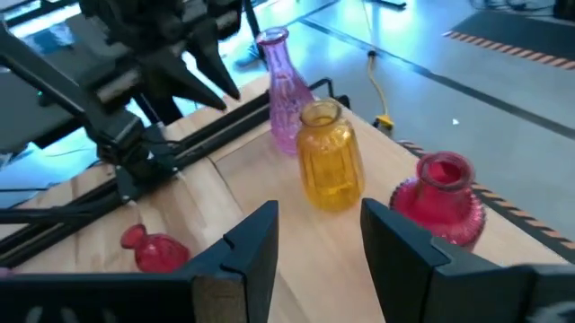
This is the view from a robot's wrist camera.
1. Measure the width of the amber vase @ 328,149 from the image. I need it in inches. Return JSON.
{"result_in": 2.2}
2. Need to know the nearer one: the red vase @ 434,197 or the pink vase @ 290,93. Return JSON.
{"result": "red vase"}
